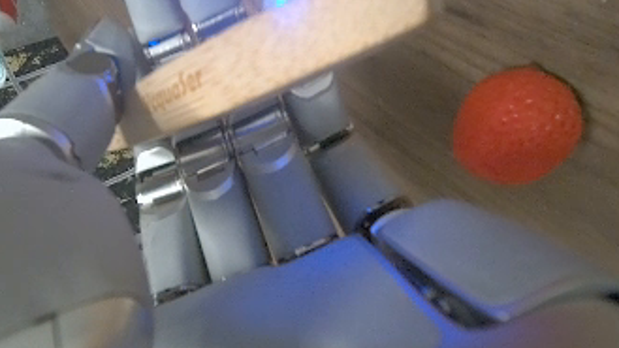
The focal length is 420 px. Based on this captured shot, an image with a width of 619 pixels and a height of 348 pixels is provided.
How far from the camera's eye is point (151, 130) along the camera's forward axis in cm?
10.6

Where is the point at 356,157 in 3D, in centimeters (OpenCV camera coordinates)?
(1.1, -0.4, 11.9)

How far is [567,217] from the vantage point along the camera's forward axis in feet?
0.670

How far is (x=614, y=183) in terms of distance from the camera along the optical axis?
0.616 feet

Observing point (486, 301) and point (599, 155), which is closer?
point (486, 301)

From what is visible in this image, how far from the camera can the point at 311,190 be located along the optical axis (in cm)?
11.2

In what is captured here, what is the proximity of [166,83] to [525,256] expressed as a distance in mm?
81

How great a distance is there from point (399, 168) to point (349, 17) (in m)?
0.171

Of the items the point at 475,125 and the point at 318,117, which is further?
the point at 475,125

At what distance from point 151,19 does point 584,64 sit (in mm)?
161

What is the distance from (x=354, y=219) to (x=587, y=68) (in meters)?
0.126

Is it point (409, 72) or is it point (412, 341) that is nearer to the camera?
point (412, 341)

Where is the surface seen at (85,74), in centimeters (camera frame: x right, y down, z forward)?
(-4.8, -2.0, 8.3)

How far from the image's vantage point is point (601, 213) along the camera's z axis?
194 mm

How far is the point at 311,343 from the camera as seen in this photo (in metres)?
0.065

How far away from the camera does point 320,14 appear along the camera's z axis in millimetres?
98

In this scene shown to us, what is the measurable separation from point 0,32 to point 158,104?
24.1 centimetres

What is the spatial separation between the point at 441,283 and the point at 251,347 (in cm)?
3.2

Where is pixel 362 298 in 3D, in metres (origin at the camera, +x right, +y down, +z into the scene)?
(0.008, 0.018, 0.071)

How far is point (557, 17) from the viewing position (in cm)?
18.2

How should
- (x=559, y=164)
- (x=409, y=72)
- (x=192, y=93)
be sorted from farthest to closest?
1. (x=409, y=72)
2. (x=559, y=164)
3. (x=192, y=93)

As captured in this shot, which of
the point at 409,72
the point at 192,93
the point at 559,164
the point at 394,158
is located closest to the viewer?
the point at 192,93

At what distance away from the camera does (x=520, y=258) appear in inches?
2.87
